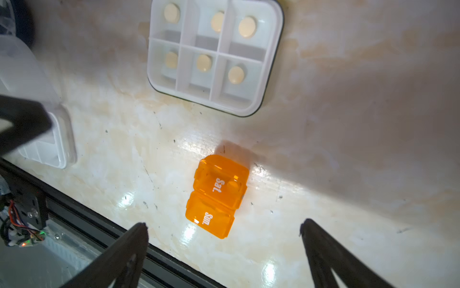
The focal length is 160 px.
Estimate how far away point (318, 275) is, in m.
0.084
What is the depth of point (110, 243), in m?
0.228
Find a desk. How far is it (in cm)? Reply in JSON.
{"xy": [348, 174], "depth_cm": 11.6}
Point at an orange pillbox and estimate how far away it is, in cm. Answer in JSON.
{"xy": [216, 196], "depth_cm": 12.8}
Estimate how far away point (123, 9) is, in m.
0.144
